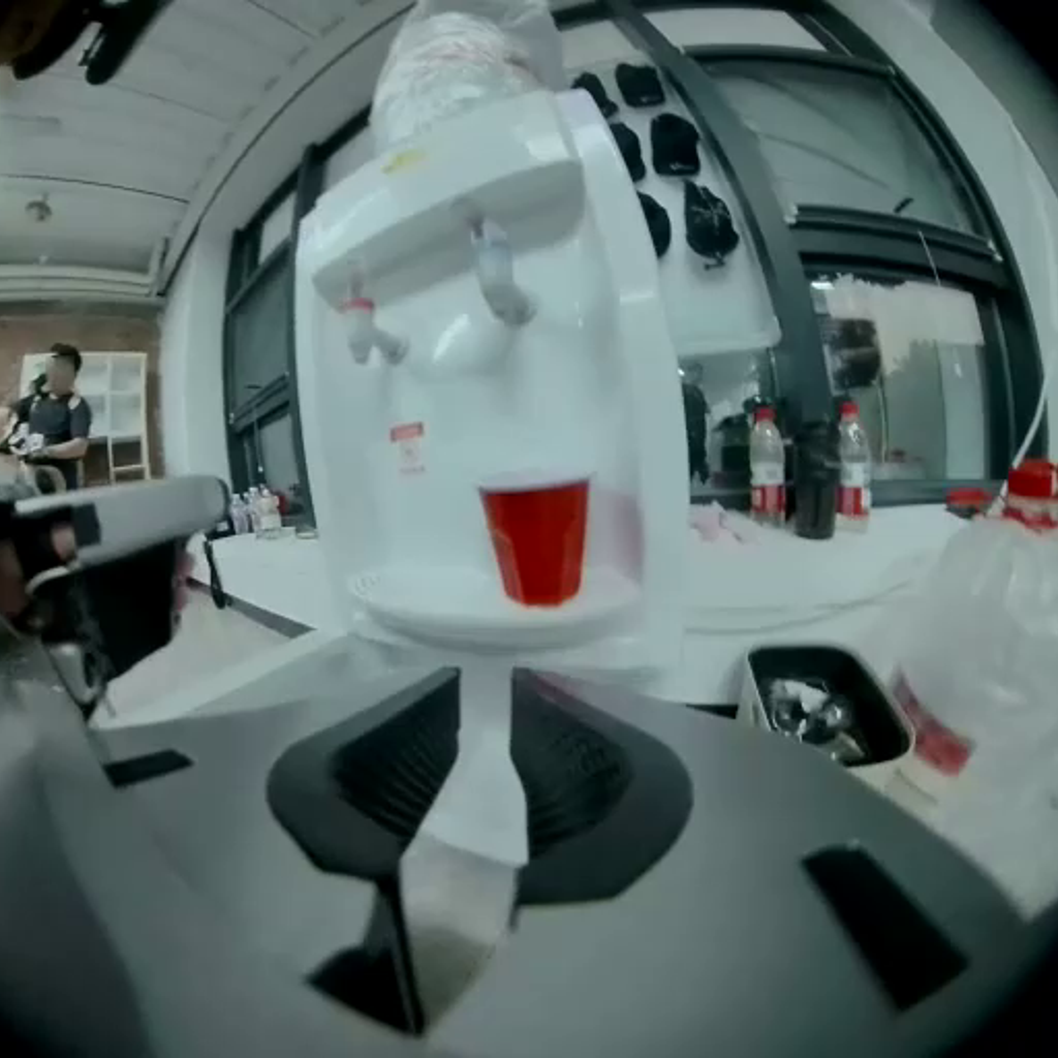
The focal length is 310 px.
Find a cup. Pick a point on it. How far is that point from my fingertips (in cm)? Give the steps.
Where the fingertips would meet: pixel (475, 666), depth ~ 10.7 cm
Cup: pixel (538, 540), depth ~ 15.9 cm
Ahead = object depth - fingertip depth = 15.9 - 10.7 = 5.2 cm
Right of the fingertips ~ 2.9 cm
Down from the fingertips ~ -4.2 cm
Straight-line distance = sqrt(ahead**2 + right**2 + down**2) = sqrt(5.2**2 + 2.9**2 + (-4.2)**2) = 7.3 cm
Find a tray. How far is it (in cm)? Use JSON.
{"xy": [422, 610], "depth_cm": 19.7}
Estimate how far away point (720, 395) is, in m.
0.700
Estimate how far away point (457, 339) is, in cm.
21.8
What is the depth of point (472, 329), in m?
0.212
